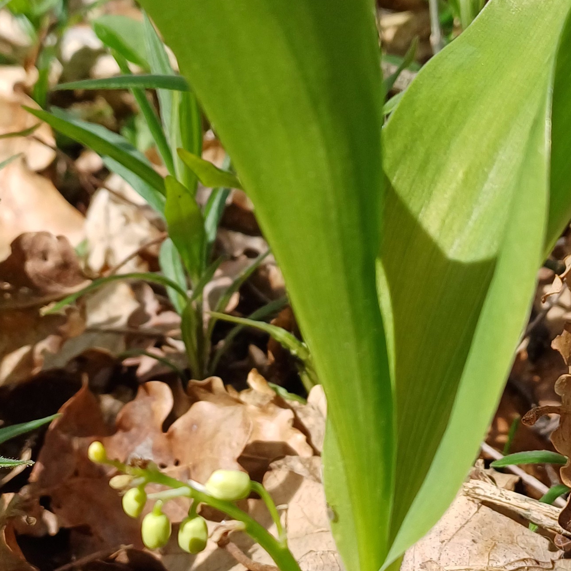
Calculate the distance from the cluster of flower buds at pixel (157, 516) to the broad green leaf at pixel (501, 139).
About 8.5 centimeters.
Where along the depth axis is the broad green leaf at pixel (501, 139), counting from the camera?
About 23.2 centimeters.
